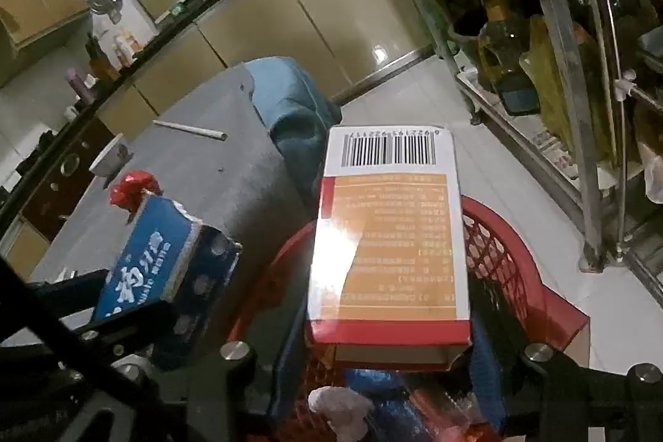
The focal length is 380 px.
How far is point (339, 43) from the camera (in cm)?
157.9
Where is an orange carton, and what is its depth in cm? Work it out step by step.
Position in the image: (391, 238)
Edges: (315, 235), (463, 235)
Span in pixels = 463 - 315 = 148 px
True span ≈ 4.4 cm
Distance = focal length · true span / span in pixels = 380 · 4.4 / 148 = 11.3 cm
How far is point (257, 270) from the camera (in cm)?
30.6
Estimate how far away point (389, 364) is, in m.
0.10
